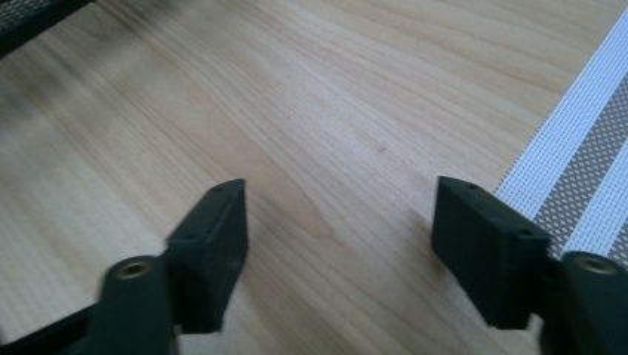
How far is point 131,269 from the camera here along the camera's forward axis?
2.48 inches

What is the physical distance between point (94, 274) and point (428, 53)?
15.3cm

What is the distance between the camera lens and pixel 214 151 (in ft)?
0.400

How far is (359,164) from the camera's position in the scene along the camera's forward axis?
4.65 inches

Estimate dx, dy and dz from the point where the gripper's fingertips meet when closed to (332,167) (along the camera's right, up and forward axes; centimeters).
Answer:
(-0.2, 1.2, 0.6)

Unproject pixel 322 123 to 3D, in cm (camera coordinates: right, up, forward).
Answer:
(0.4, 2.2, 12.6)

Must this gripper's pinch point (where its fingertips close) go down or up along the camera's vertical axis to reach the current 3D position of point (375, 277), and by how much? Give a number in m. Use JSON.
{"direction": "down", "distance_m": 0.023}

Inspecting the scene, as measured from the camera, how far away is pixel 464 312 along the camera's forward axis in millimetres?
97

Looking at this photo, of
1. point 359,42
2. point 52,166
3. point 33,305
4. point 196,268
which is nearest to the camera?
point 196,268

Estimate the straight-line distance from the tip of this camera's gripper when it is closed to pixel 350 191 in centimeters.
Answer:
0.6

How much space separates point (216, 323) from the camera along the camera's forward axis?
0.224ft

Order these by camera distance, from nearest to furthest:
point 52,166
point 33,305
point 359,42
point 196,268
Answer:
point 196,268
point 33,305
point 52,166
point 359,42

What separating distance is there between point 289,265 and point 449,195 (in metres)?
0.053

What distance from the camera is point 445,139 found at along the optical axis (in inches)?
4.78

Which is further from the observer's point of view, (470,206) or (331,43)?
(331,43)

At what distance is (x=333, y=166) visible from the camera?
0.387 feet

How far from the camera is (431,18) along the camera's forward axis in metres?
0.148

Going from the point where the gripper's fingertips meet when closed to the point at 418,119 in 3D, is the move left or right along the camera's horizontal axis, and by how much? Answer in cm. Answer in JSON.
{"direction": "right", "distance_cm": 3.2}

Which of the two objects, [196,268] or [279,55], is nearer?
[196,268]

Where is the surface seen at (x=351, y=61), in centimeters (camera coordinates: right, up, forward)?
(1.7, 5.1, 13.9)

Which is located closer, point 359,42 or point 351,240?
point 351,240

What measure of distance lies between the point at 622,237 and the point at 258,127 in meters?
0.130

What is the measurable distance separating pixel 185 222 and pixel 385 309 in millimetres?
65

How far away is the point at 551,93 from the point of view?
12.9cm

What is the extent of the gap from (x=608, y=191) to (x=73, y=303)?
0.182m

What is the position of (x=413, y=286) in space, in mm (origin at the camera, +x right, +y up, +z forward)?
(32, -34, 100)

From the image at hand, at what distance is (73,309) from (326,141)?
100mm
